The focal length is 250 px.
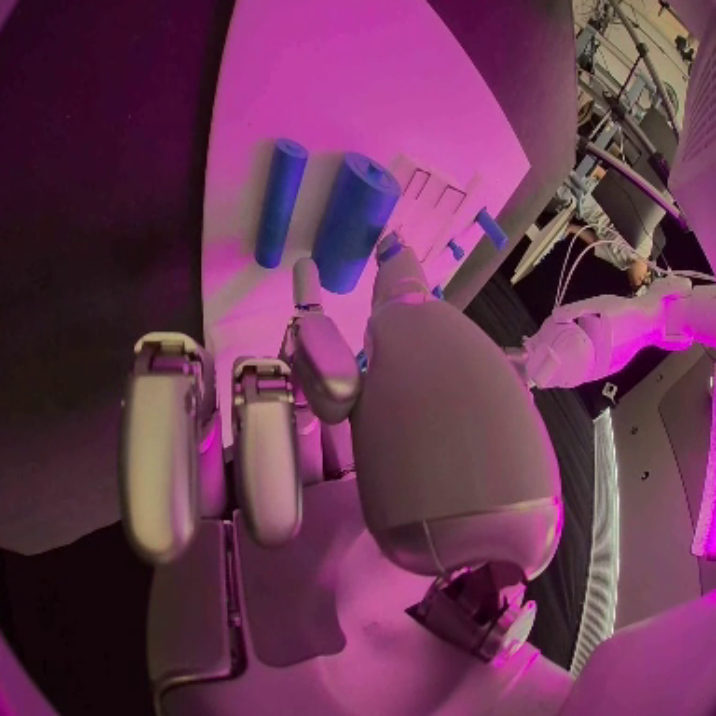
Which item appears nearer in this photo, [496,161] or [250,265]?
[250,265]

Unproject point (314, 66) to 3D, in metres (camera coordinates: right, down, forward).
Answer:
(-0.018, -0.090, 0.070)

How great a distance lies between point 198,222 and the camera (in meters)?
0.093

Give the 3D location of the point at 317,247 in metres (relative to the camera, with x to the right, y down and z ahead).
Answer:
(-0.022, -0.049, 0.132)

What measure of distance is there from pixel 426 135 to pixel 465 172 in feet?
0.258

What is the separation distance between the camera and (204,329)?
13.9 centimetres

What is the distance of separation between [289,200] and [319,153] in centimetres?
2.7

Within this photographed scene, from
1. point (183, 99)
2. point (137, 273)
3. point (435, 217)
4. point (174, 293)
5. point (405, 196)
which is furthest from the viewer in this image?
point (435, 217)

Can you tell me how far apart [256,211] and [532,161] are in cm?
38.1

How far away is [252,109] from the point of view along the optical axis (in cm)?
7.0

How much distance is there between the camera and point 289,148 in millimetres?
84

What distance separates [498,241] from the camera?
0.807ft

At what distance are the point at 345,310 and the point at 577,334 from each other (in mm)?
369

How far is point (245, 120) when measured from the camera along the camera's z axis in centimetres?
7.2

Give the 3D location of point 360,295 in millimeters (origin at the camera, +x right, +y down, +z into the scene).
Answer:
(3, -48, 238)

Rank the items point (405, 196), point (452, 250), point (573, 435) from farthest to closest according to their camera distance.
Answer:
point (573, 435)
point (452, 250)
point (405, 196)

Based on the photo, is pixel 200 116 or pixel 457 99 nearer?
pixel 200 116

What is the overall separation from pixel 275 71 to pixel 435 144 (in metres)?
0.119

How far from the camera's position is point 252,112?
71 mm

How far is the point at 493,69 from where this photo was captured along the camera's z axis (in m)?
0.113

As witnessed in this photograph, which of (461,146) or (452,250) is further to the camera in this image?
(452,250)

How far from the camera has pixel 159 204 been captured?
75 mm
